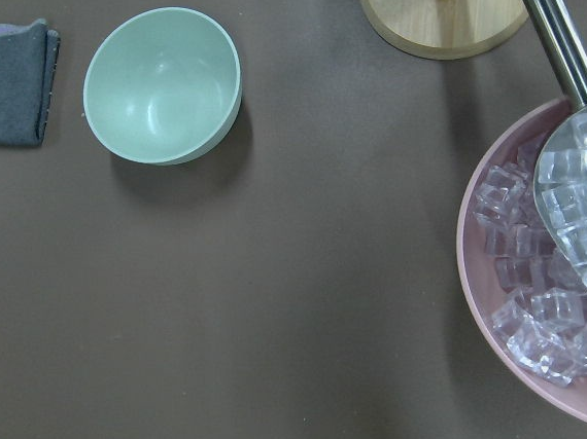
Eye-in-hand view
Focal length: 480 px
Depth of the point at column 252, row 63 from the viewer? Answer: roughly 433 mm
Which is closest to the camera between the point at column 199, row 113 and the point at column 523, row 156? Answer: the point at column 523, row 156
How far does the point at column 177, row 71 lie from the point of view of this shot? Answer: roughly 430 mm
Which one is less deep in the scene, the point at column 578, row 183 or the point at column 322, row 252? Answer: the point at column 578, row 183
How far is the point at column 218, row 227 from me, looking through this camera? Answer: roughly 412 mm
how far between the point at column 252, row 63 and the point at column 177, row 71 Answer: roughly 69 mm
How far off is the point at column 578, row 183 from the point at column 218, row 227? Answer: roughly 268 mm
